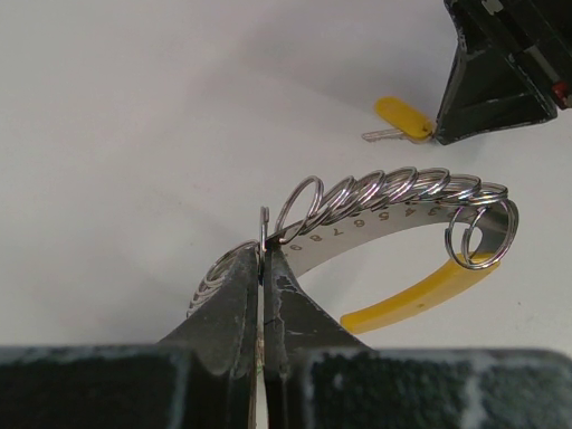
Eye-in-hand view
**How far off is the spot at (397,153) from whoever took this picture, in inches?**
13.7 in

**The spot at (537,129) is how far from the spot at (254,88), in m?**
0.216 m

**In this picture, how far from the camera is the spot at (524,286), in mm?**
294 mm

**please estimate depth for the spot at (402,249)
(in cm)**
30.8 cm

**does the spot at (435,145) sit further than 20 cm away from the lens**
yes

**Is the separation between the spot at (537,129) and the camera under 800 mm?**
yes

